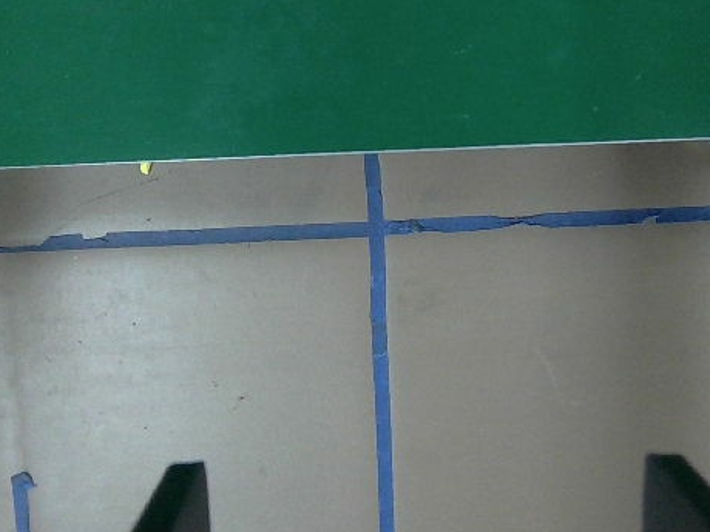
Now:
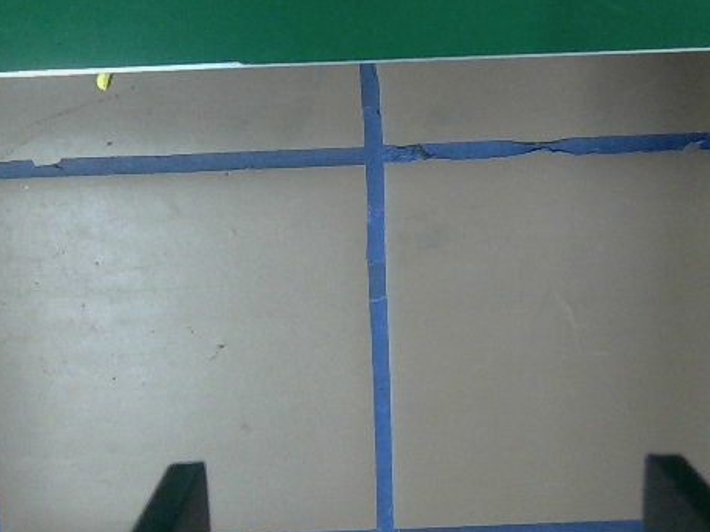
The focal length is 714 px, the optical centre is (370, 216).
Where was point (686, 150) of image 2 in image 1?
[644, 223]
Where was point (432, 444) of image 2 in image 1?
[430, 488]
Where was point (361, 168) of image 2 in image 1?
[365, 240]
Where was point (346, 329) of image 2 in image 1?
[352, 381]
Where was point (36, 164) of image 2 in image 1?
[85, 237]
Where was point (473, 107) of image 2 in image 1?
[460, 187]
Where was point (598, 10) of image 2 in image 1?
[559, 110]
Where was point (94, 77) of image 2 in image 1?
[138, 165]
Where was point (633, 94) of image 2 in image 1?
[597, 176]
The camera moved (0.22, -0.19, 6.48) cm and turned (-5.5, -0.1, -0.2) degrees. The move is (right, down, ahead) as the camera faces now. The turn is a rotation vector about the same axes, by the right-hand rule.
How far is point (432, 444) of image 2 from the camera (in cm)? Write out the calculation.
Match in image 1: (430, 488)
Lens distortion: small
Corrected for the turn = (430, 488) rotated by (5.5, 0.1, 0.2) degrees = (429, 412)
Parallax in y = 412 - 444 = -32 px
Pixels from centre = 412 - 216 = 196 px
Depth = (focal length × move down - pixels from centre × move ahead) / parallax = (714 × (-0.19) - 196 × 6.48) / (-32) = (-135.66 - 1270.08) / (-32) = -1405.74 / (-32) = 43.9 cm
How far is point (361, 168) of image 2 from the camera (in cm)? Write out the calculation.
Match in image 1: (365, 240)
Lens distortion: small
Corrected for the turn = (365, 240) rotated by (5.5, 0.1, 0.2) degrees = (366, 171)
Parallax in x = 366 - 361 = 5 px, too small to triangulate
Depth ≈ 40.7 cm
